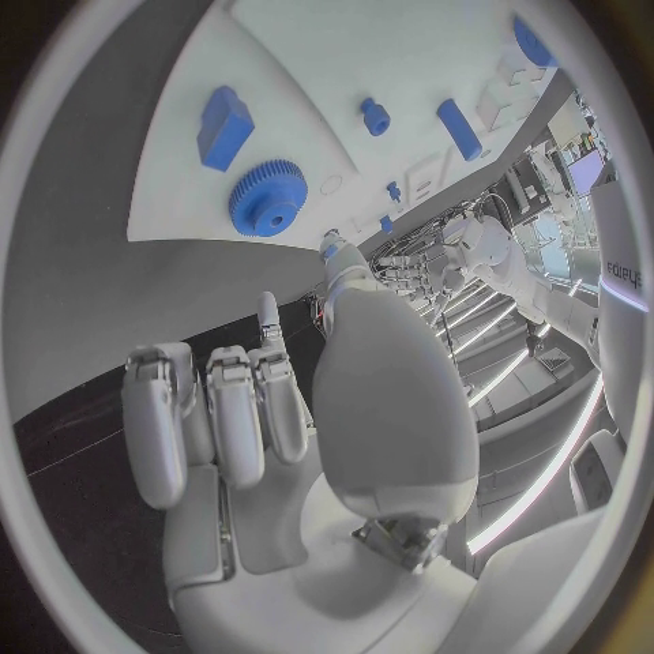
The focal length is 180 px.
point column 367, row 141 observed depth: 4.0 inches
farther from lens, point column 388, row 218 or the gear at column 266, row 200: Point column 388, row 218
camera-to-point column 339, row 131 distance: 3.4 inches
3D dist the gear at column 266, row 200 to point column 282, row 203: 0.4 inches
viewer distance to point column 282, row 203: 4.5 inches
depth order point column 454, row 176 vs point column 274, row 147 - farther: Point column 454, row 176
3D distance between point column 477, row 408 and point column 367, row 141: 161.2 inches
